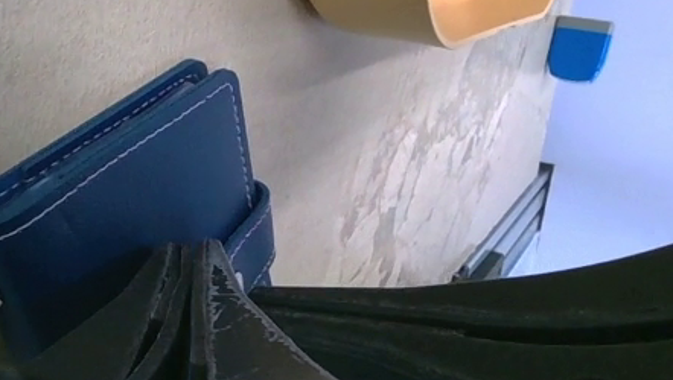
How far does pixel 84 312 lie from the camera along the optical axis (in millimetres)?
129

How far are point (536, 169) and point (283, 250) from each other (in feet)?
1.670

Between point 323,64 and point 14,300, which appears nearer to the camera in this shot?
point 14,300

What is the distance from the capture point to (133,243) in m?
0.137

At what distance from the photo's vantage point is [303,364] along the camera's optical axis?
0.267ft

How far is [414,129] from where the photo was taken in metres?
0.329

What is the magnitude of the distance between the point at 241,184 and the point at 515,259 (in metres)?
0.531

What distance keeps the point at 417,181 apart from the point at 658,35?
0.393 meters

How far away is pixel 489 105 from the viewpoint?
0.448m

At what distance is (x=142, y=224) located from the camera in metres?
0.138

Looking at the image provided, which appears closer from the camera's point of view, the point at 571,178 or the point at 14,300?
the point at 14,300

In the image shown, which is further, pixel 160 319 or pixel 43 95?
pixel 43 95

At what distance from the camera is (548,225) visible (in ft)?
2.419

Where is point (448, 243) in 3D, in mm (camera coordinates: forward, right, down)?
(447, 70, 34)

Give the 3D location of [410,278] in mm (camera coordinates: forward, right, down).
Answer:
(390, 40, 50)

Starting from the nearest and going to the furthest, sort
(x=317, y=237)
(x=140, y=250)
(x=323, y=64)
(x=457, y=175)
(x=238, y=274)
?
(x=140, y=250), (x=238, y=274), (x=323, y=64), (x=317, y=237), (x=457, y=175)

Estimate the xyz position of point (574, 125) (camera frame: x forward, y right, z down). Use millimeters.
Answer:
(690, 231, -65)

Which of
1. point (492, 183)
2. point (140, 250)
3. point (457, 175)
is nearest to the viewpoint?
point (140, 250)

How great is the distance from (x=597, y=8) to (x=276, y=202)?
20.77 inches

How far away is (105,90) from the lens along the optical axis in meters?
0.136

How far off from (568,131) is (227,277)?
63.5 centimetres

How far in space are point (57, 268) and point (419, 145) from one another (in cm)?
24.1

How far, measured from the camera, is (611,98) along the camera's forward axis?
66.6cm
